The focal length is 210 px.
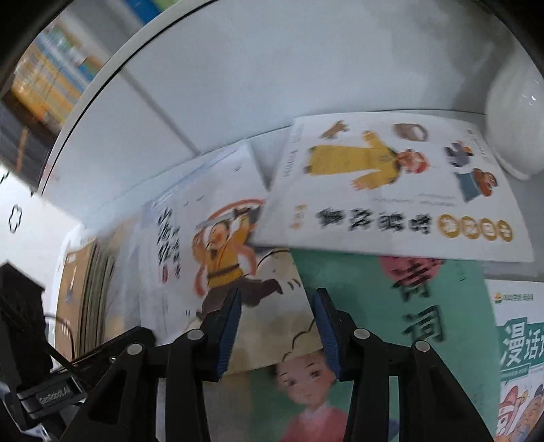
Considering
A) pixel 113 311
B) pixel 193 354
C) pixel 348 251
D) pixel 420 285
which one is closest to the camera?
pixel 193 354

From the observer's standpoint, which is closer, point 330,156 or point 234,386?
point 234,386

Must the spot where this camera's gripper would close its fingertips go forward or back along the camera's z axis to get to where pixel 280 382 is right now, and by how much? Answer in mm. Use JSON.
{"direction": "back", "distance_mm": 21}

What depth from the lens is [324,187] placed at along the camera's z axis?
15.2 cm

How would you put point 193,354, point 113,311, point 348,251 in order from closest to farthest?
point 193,354 → point 348,251 → point 113,311

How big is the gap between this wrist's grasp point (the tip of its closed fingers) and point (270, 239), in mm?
43

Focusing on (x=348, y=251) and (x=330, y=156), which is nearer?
(x=348, y=251)

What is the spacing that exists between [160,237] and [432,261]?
25.1 cm

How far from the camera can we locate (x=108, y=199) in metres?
0.316

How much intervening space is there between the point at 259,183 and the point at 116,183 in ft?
0.932

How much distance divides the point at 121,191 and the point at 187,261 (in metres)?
0.258

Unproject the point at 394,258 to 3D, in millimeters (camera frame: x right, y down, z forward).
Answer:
(74, 12, 114)

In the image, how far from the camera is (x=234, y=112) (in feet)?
0.635

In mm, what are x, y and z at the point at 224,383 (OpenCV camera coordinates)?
(-35, 101, 120)

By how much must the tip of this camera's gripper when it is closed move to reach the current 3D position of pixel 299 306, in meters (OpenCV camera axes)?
(0.014, 0.005, -0.003)

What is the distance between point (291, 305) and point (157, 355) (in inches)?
3.35

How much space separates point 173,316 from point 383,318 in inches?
6.37

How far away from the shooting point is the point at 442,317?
0.088 meters

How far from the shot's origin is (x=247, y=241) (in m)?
0.161

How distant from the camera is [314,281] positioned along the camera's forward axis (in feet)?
0.422

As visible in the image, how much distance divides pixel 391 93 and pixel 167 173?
0.993ft

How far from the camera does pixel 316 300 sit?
0.110 metres

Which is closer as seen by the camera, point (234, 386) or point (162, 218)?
point (234, 386)

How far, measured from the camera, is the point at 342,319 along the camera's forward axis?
87 mm

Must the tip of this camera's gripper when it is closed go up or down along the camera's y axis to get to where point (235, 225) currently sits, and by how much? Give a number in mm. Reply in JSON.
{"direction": "up", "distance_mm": 48}

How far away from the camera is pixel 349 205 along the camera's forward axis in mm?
139

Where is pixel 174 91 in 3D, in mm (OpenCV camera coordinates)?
(-104, -153, 161)
